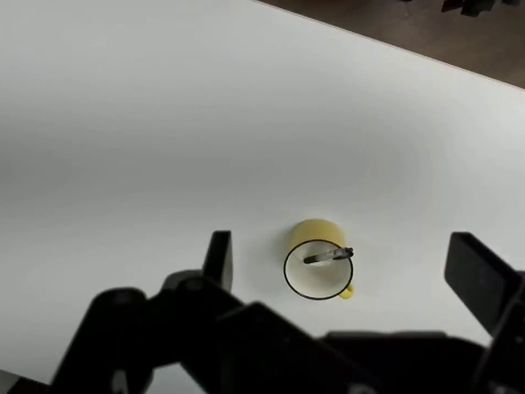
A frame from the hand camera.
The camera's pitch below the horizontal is 67 degrees.
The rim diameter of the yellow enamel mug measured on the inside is 0.085 m.
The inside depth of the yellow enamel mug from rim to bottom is 0.084 m.
